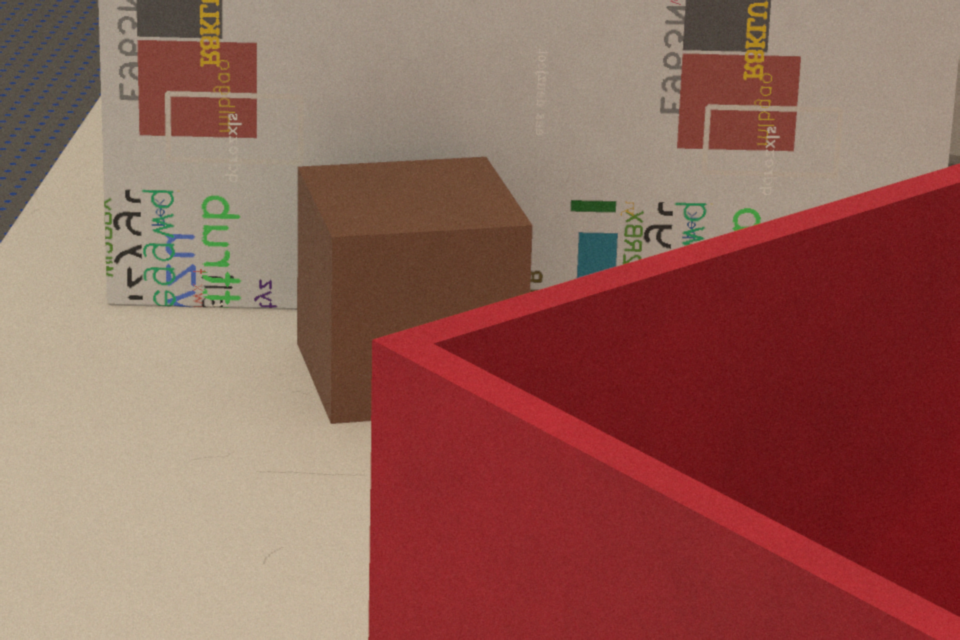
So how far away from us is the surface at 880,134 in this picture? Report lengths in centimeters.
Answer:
63.8
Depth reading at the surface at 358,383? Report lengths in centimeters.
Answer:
59.6
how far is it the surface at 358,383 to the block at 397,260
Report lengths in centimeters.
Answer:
2.9
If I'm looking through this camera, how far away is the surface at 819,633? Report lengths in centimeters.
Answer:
29.1
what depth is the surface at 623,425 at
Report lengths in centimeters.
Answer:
37.0
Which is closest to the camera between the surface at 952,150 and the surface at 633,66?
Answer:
surface at 633,66
